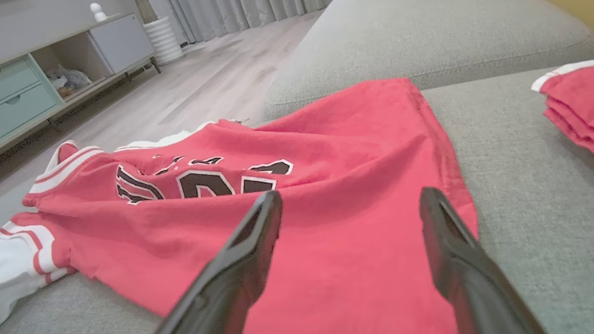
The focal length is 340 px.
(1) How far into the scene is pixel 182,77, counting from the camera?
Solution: Somewhere near 263.2 centimetres.
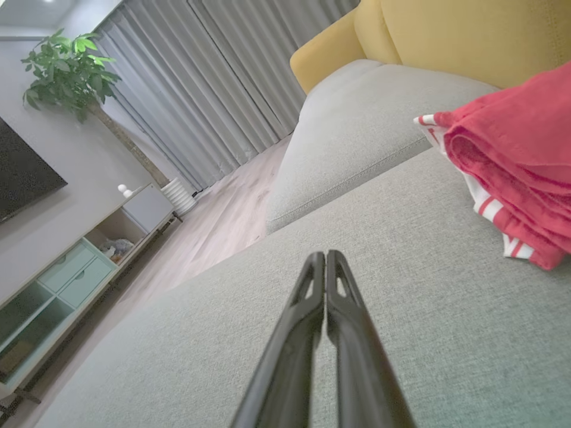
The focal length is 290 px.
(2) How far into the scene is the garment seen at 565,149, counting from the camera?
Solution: Somewhere near 14.5 centimetres.
